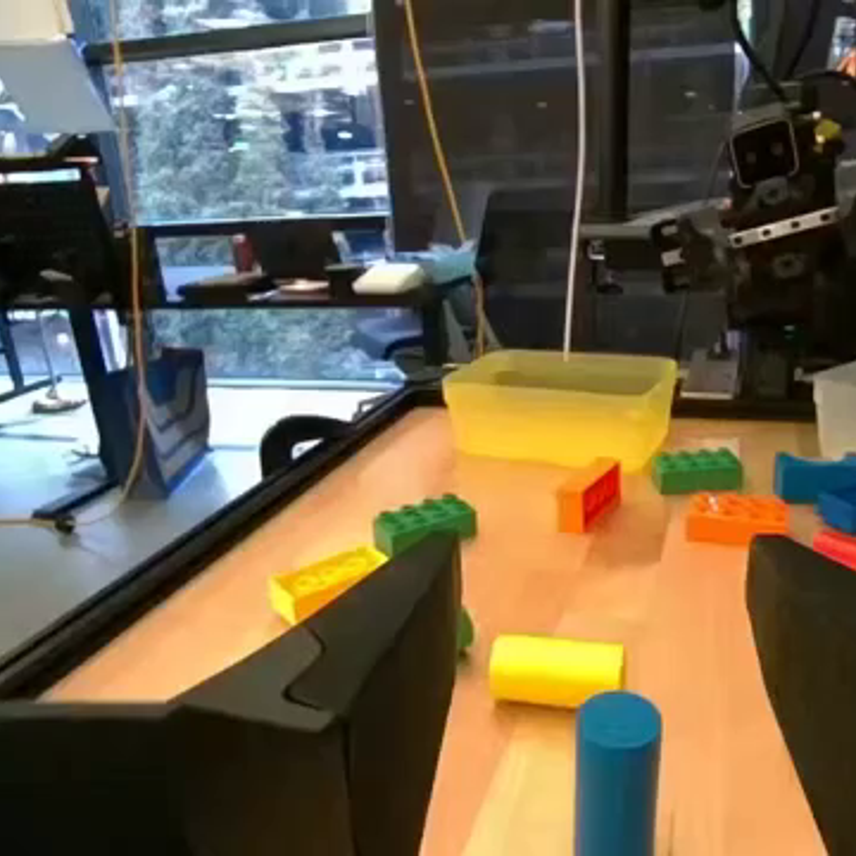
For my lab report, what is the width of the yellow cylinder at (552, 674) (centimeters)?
2.8 cm.

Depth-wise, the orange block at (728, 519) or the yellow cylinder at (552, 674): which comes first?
The yellow cylinder.

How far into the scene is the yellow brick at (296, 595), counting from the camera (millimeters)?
428 mm.

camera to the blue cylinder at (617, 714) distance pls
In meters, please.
0.266 m.

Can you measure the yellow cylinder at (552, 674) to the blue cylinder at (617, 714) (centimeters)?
8.6 cm.

